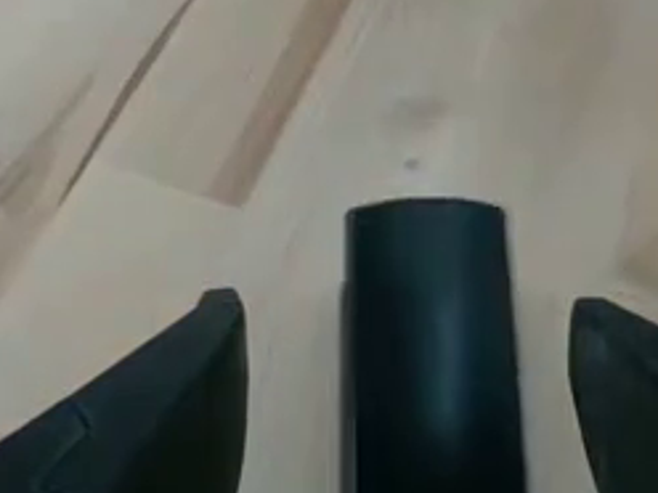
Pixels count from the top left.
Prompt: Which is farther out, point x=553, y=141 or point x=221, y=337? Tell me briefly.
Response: Between point x=553, y=141 and point x=221, y=337, the more distant from the lens is point x=553, y=141.

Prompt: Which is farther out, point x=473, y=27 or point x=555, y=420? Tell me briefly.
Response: Between point x=473, y=27 and point x=555, y=420, the more distant from the lens is point x=473, y=27.

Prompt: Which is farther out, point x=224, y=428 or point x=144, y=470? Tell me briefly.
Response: Between point x=224, y=428 and point x=144, y=470, the more distant from the lens is point x=224, y=428.

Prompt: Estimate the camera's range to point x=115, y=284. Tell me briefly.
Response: In camera coordinates, point x=115, y=284 has a depth of 8.1 inches.

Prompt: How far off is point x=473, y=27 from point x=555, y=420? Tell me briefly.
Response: The Euclidean distance from point x=555, y=420 to point x=473, y=27 measures 4.4 inches.

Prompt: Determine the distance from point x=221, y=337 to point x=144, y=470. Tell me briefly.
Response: Taking depth into account, point x=221, y=337 and point x=144, y=470 are 1.0 inches apart.

